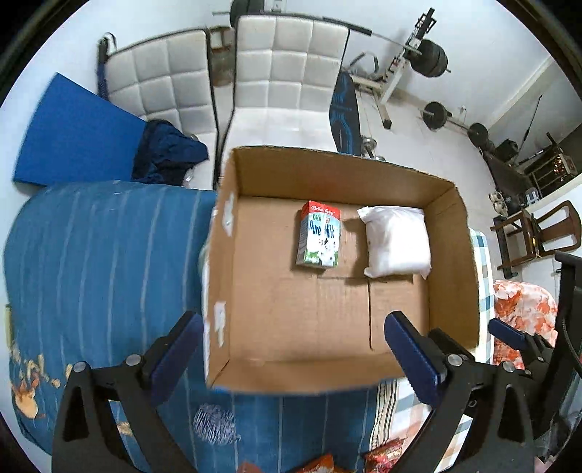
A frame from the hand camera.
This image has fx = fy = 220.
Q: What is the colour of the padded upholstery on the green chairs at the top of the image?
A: White
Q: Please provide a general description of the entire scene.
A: An open cardboard container holding a small carton and a white pouch rests among patterned fabrics, with black gripper parts visible along the lower edge. Behind it are pale padded chairs, a wooden chair to the right, and weightlifting equipment on a light floor.
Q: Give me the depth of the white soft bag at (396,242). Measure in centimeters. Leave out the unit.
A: 27.2
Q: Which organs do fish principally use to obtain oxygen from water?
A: Fish principally use their gills to obtain oxygen from water.
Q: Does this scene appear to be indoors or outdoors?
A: Indoors
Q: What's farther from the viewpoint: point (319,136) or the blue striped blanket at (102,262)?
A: point (319,136)
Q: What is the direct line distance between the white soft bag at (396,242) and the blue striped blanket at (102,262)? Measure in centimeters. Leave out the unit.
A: 42.7
